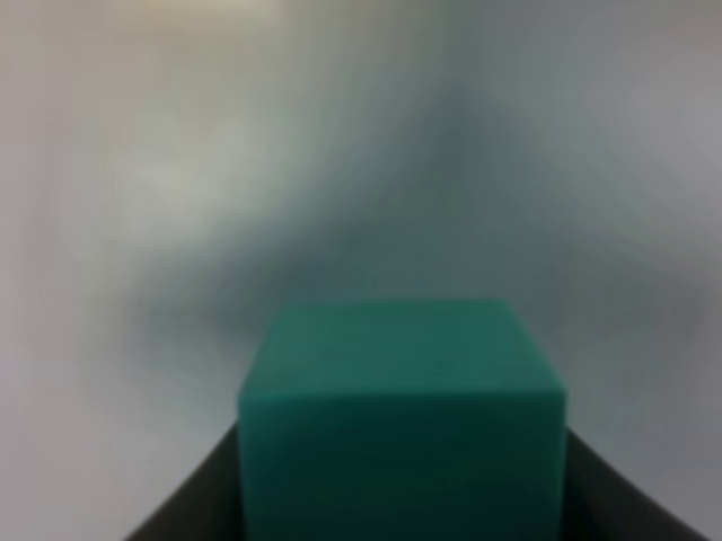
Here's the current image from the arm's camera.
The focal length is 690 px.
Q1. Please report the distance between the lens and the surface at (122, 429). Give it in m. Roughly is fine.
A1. 0.18 m

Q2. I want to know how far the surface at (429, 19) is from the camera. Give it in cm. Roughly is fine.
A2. 17 cm

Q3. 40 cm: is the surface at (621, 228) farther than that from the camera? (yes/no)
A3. no

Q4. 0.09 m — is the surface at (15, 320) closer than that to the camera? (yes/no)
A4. no

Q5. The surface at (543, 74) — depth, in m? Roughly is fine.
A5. 0.17 m

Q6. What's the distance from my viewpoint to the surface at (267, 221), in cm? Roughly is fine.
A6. 17 cm

